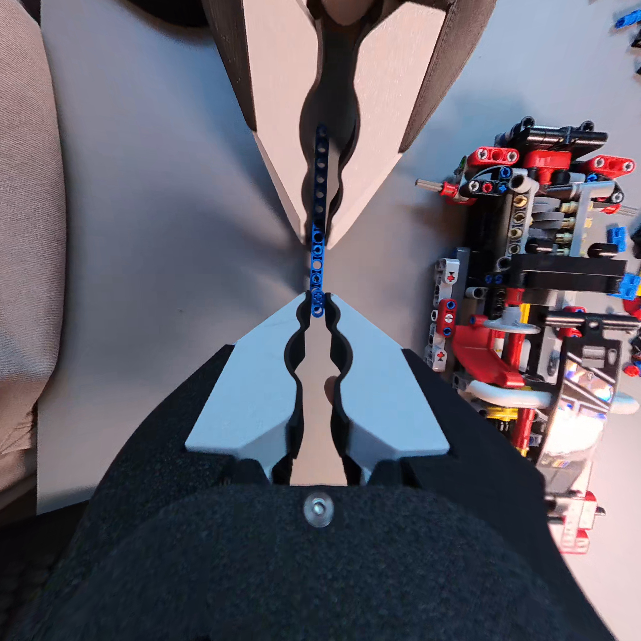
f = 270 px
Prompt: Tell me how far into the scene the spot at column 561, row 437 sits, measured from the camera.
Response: Roughly 12.3 cm from the viewpoint.

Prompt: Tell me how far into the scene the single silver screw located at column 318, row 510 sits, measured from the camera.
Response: Roughly 5.3 cm from the viewpoint.

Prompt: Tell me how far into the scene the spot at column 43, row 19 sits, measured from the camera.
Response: Roughly 14.8 cm from the viewpoint.

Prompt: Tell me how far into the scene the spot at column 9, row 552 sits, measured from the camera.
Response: Roughly 17.8 cm from the viewpoint.

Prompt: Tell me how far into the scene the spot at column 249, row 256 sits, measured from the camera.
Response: Roughly 17.2 cm from the viewpoint.

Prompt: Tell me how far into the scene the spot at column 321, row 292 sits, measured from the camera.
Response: Roughly 14.5 cm from the viewpoint.

